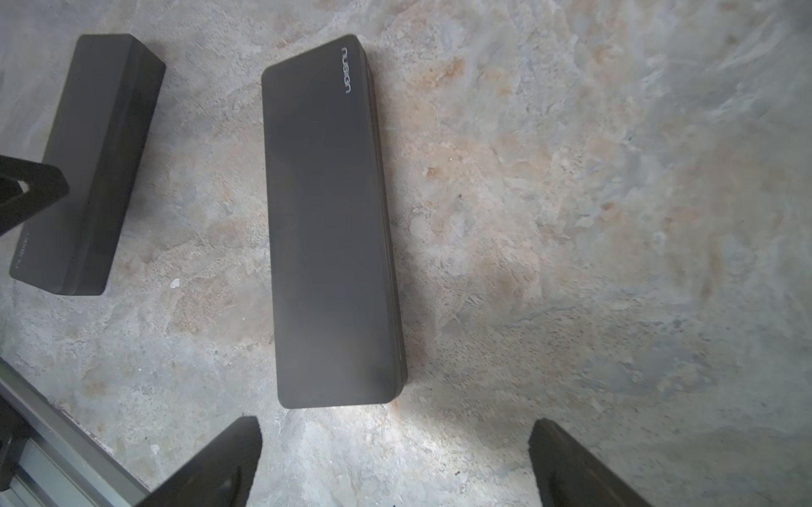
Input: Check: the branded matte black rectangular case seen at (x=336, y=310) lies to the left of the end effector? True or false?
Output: true
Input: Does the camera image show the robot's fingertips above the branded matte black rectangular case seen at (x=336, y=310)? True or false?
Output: False.
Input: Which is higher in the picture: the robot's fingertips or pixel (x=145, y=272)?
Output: Pixel (x=145, y=272).
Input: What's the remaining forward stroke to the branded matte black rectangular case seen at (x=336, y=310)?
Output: Approx. 7 centimeters.
